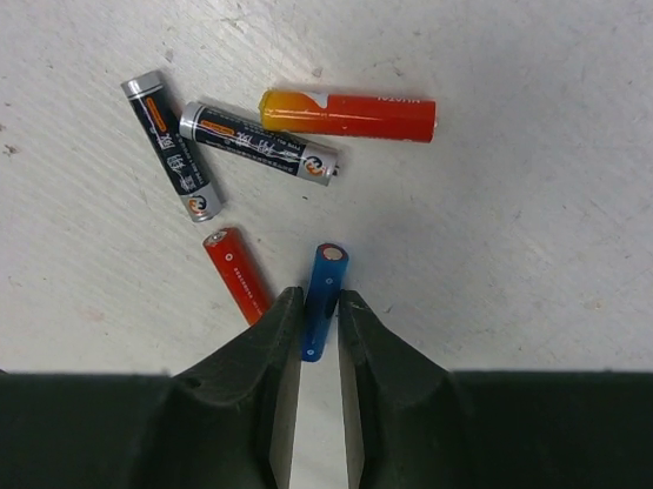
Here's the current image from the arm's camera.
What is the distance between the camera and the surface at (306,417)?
I'd say 0.190 m.
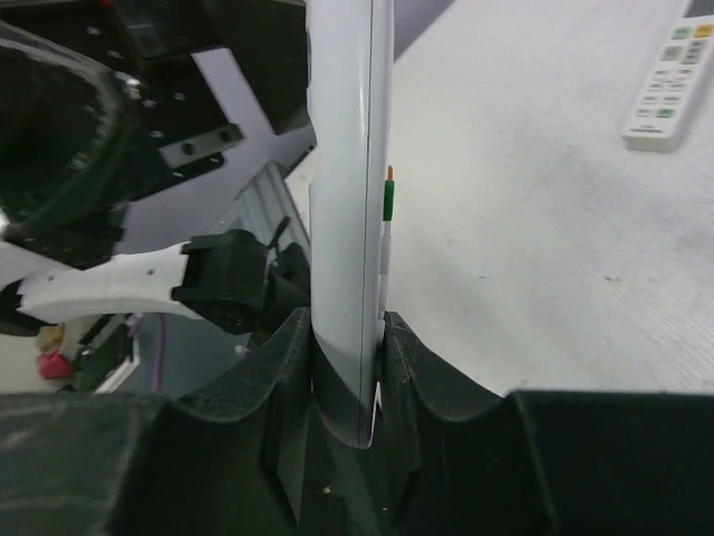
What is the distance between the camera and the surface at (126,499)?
I'd say 0.032 m.
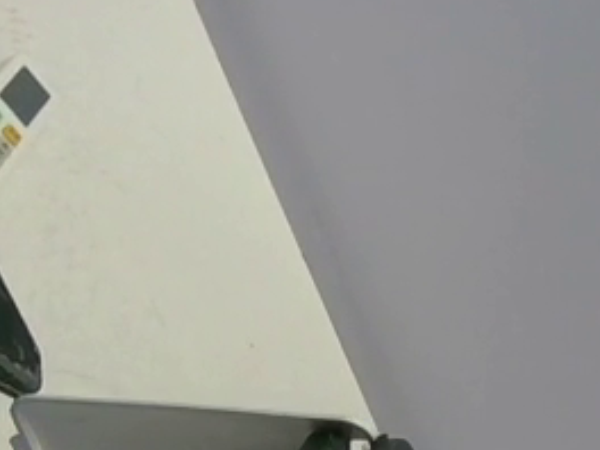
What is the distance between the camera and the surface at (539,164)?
I'd say 0.711 m.
